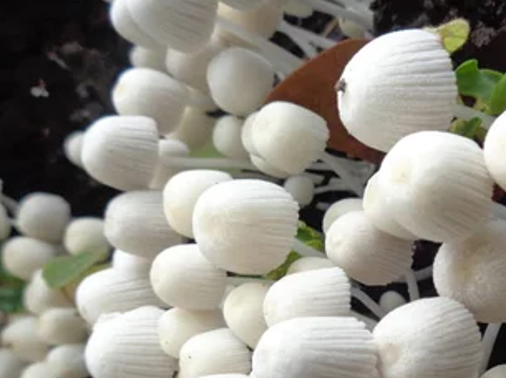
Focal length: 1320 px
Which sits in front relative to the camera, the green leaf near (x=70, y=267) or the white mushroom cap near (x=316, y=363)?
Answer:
The white mushroom cap
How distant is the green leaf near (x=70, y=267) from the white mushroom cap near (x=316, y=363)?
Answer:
Roughly 0.063 m
